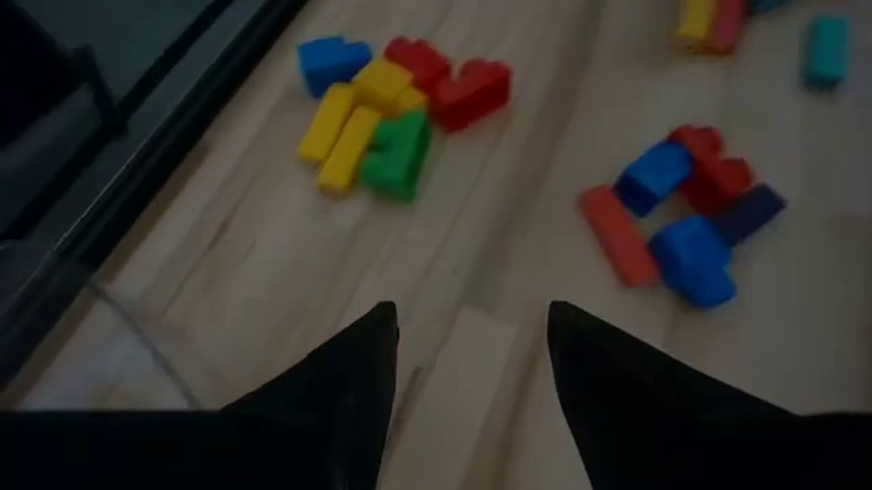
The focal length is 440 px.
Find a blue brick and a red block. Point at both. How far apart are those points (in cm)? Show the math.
Blue brick: pixel (656, 174), depth ≈ 31.0 cm
Red block: pixel (606, 215), depth ≈ 31.8 cm
Difference across the image ≈ 4.3 cm
Depth difference = 31.8 − 31.0 = 0.8 cm
Distance = √(difference across the image² + depth difference²) = √(4.3² + 0.8²) = 4.4 cm
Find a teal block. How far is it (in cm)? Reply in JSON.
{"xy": [827, 27], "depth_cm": 39.2}
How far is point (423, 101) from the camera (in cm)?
34.6
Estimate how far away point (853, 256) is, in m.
0.319
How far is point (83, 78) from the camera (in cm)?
144.2
